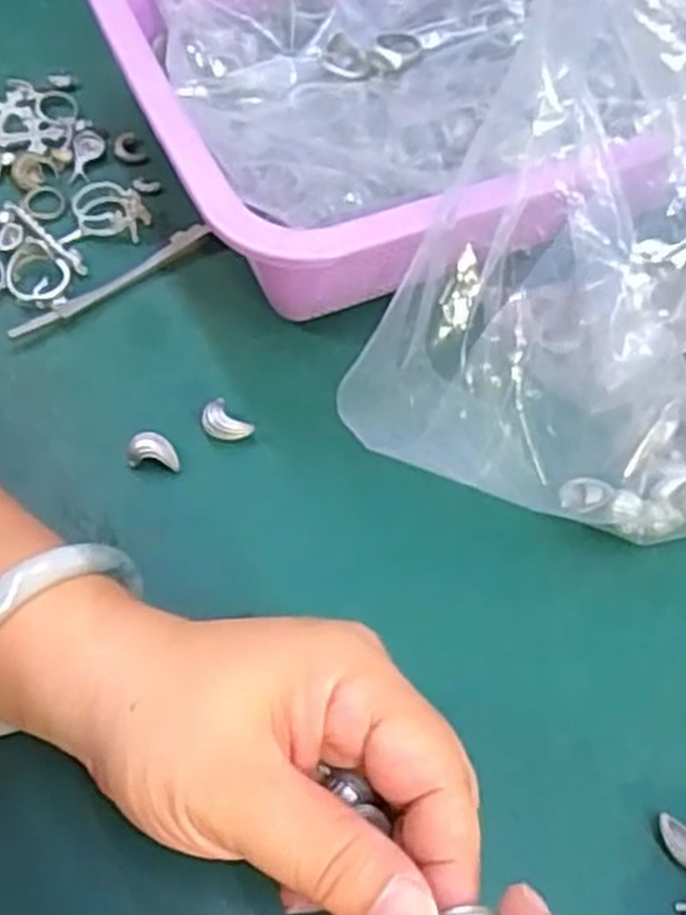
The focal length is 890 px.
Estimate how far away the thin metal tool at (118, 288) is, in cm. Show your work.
Edges: (12, 343), (211, 230)
Physical size across the view: about 9.7 cm
Size in the image = sqrt((211 - 12)^2 + (343 - 230)^2) = 229 px
Distance = focal length * physical size / size in the image = 890 * 9.7 / 229 = 37.7 cm
